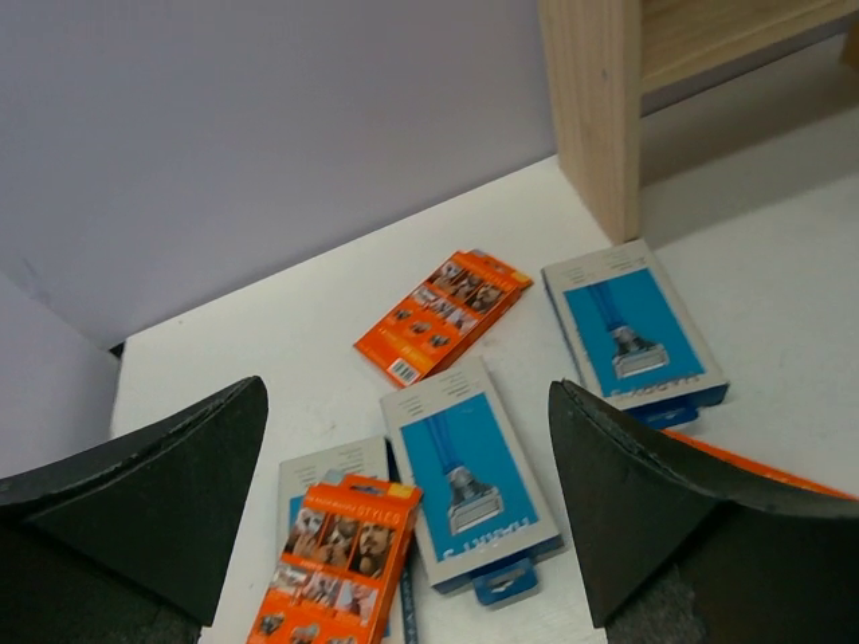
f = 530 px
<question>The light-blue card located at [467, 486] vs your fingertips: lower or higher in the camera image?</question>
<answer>lower</answer>
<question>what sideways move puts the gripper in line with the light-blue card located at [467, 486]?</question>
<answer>right by 0.039 meters</answer>
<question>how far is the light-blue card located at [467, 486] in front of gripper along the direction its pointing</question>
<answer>0.101 meters</answer>
